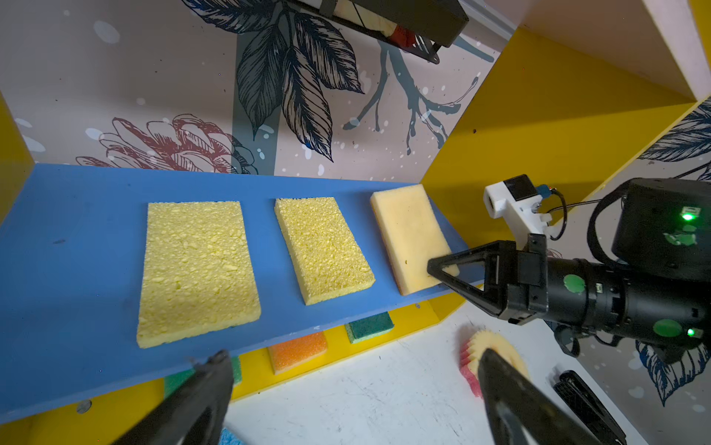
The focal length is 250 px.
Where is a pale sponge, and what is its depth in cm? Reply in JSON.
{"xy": [198, 291], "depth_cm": 19.1}
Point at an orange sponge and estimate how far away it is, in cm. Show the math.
Pixel: (292, 353)
Edge pixels: (271, 361), (327, 344)
Size in the image = sqrt((327 - 271)^2 + (361 - 344)^2) = 59 px
Actual size: about 6.9 cm
Depth = focal length * actual size / size in the image = 250 * 6.9 / 59 = 29.2 cm
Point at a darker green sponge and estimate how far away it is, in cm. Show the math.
Pixel: (371, 326)
Edge pixels: (347, 334), (391, 321)
Size in the image = sqrt((391 - 347)^2 + (334 - 321)^2) = 46 px
Actual size: about 7.2 cm
Depth = focal length * actual size / size in the image = 250 * 7.2 / 46 = 39.1 cm
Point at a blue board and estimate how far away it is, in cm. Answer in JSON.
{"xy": [72, 230], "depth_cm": 20.1}
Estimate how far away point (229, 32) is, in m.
0.374
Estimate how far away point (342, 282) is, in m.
0.245
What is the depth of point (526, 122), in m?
0.322
